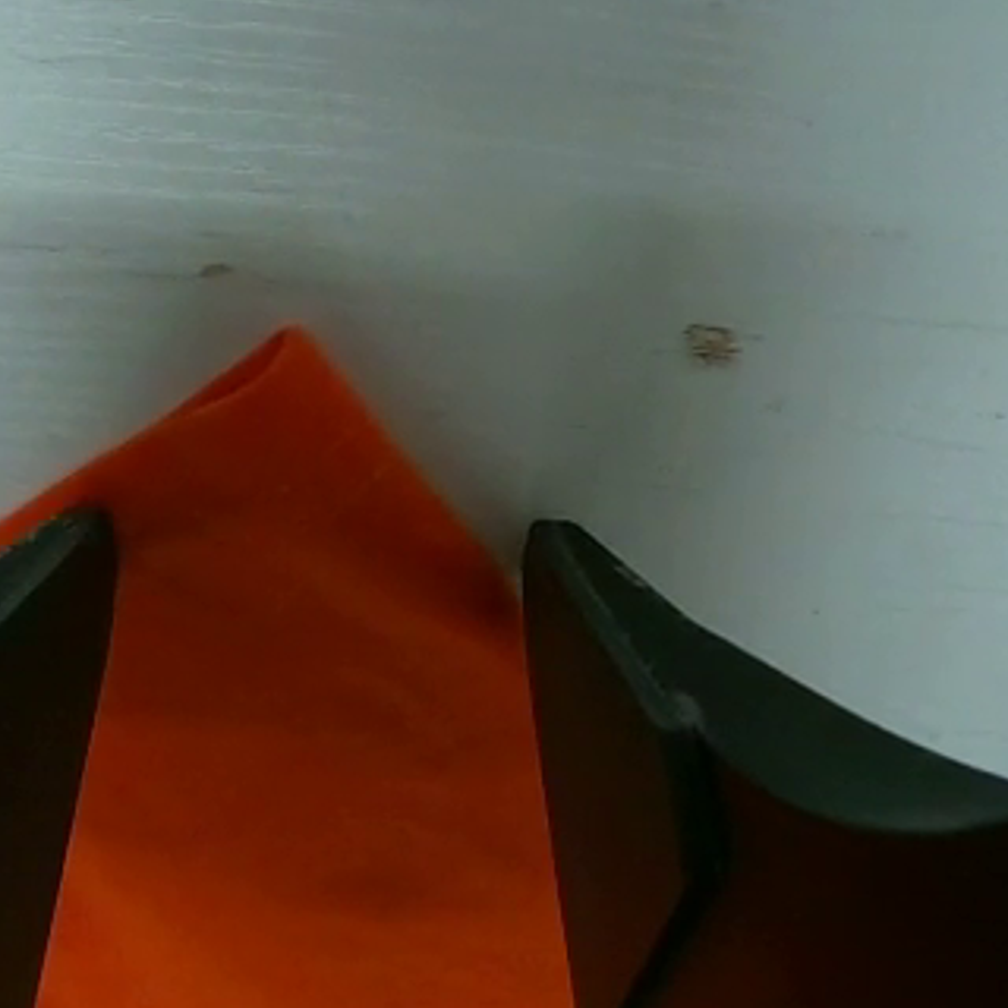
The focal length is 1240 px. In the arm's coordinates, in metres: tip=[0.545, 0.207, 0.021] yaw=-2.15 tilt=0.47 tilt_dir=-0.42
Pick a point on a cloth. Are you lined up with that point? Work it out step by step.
Cloth: pixel (307, 943)
Spot straight below the gripper: (314, 549)
Gap right in the image: about -0.001 m
Gap up in the image: about -0.060 m
Image right, in the arm's axes = (cos(yaw), sin(yaw)) = (cos(-2.15), sin(-2.15)) = (-0.547, -0.837)
Image up, in the arm's axes = (-sin(yaw), cos(yaw)) = (0.837, -0.547)
Move = gap right * image right + gap up * image up = -0.001 * (-0.547, -0.837) + (-0.060) * (0.837, -0.547) = (-0.050, 0.034) m
Target = tip + move = (0.545, 0.207) + (-0.050, 0.034) = (0.495, 0.241) m
Length of the move = sqrt((-0.050)^2 + 0.034^2) = 0.060 m
Lined up (within 0.02 m)? 0.060 >= 0.02, so no
